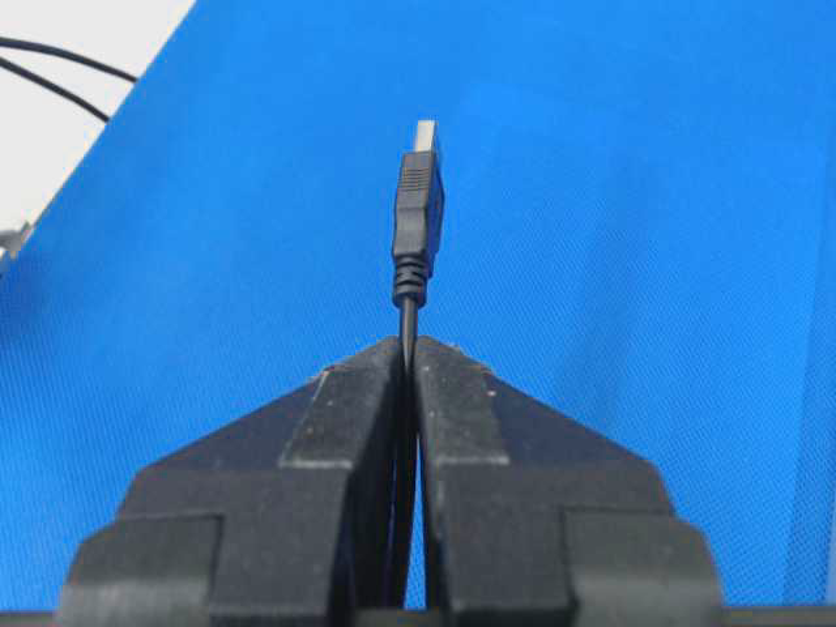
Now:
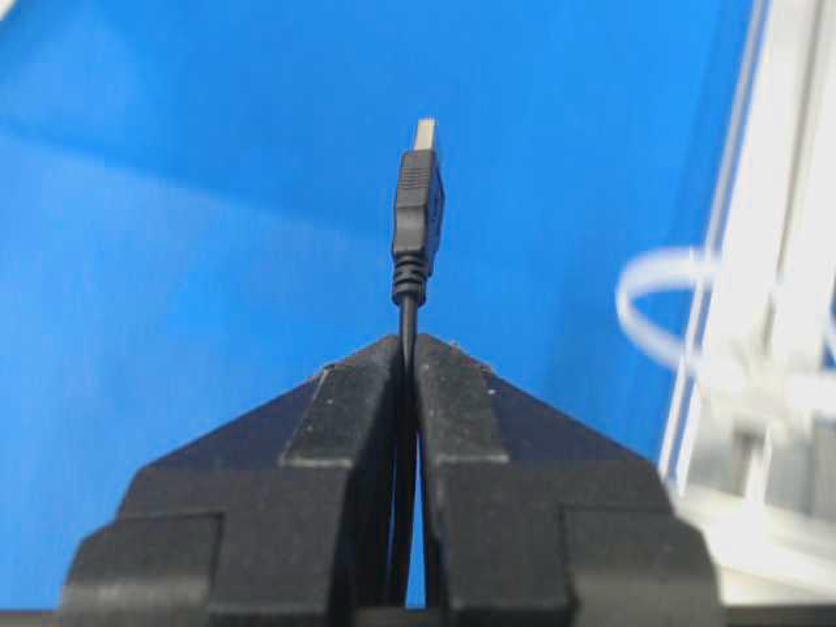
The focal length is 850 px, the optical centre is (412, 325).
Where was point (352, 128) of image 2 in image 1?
out of view
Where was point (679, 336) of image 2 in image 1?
out of view
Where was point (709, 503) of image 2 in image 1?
out of view
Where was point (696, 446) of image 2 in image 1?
out of view
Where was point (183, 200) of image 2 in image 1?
out of view
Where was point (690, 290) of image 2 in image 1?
out of view
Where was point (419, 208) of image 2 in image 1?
moved
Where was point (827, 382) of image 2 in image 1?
out of view
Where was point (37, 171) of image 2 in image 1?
out of view
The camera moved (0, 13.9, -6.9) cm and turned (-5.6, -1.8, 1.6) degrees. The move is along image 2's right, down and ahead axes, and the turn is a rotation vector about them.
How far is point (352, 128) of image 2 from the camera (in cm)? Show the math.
Match in image 1: out of view, so can't triangulate
Estimated depth ≈ 28.1 cm
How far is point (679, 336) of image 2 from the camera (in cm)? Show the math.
Match in image 1: out of view, so can't triangulate
Estimated depth ≈ 24.3 cm
